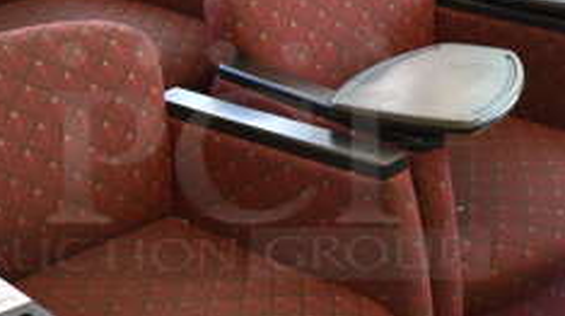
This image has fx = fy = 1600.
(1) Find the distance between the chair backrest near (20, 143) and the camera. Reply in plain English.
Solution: Close to 2.42 meters.
